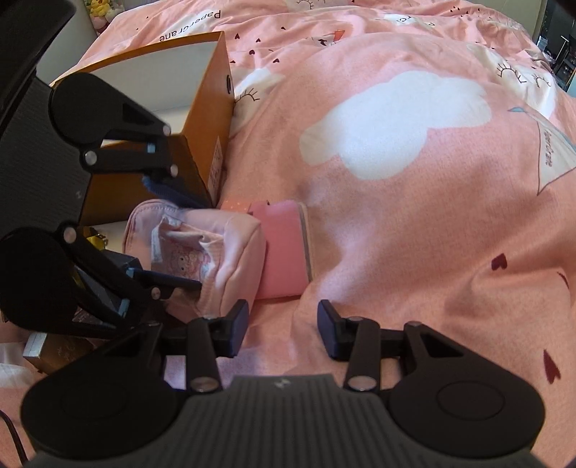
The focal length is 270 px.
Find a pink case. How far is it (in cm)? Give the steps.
Position in the image: (284, 248)
Edge pixels: (276, 202), (284, 298)
Apparent size = sqrt((284 - 276)^2 + (298 - 202)^2) = 96 px
Actual size: about 7.0 cm
Distance from the camera = focal length * actual size / apparent size = 270 * 7.0 / 96 = 19.7 cm
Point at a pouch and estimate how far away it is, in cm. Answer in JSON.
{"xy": [234, 245], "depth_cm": 16.7}
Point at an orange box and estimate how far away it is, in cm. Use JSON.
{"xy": [212, 108], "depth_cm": 23.1}
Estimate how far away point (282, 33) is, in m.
0.407
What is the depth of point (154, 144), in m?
0.147
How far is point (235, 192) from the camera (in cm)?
24.0
